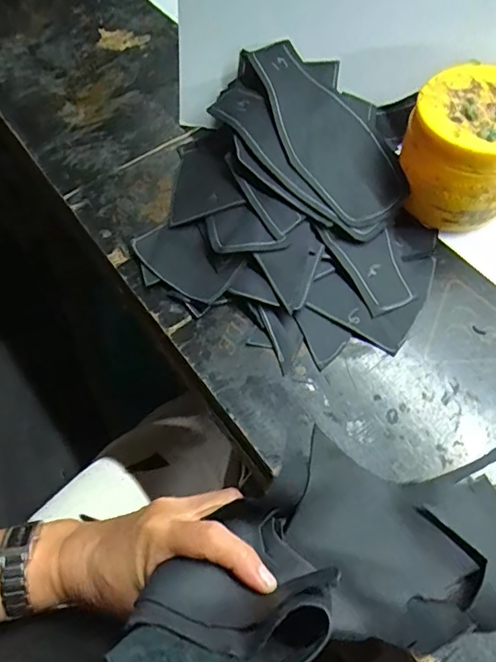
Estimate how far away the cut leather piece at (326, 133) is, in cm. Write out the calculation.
Opposite edges: (245, 54), (391, 211)
Physical size ≈ 17.7 cm
Size in pixels = √((391 − 245)² + (211 − 54)²) = 214 px
Focal length ≈ 510 px
Depth = focal length × physical size / size in pixels = 510 × 17.7 / 214 = 42.2 cm
